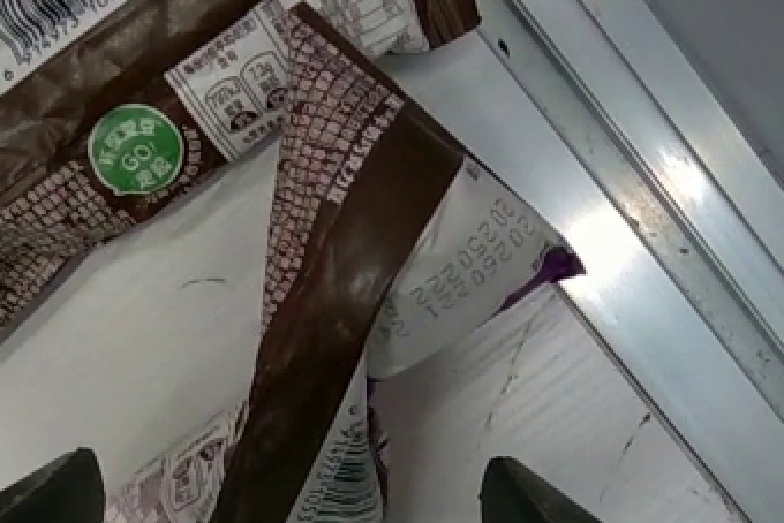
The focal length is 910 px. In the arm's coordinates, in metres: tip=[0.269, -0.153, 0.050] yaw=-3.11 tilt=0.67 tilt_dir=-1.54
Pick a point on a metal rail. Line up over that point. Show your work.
Metal rail: at (674, 298)
Spot straight below the gripper: (290, 480)
Offset right in the picture ≈ 0.078 m
Offset up in the picture ≈ 0.026 m
Picture right, in the arm's axes = (cos(yaw), sin(yaw)) = (cos(-3.11), sin(-3.11)) = (-1.000, -0.032)
Picture up, in the arm's axes = (-sin(yaw), cos(yaw)) = (0.032, -1.000)
Move = offset right · picture right + offset up · picture up = 0.078 · (-1.000, -0.032) + 0.026 · (0.032, -1.000) = (-0.077, -0.028) m
Goal = tip + move = (0.269, -0.153) + (-0.077, -0.028) = (0.192, -0.181) m
Length of the move = √((-0.077)² + (-0.028)²) = 0.082 m
Lined up to begin with (within 0.02 m)? 0.082 ≥ 0.02, so no
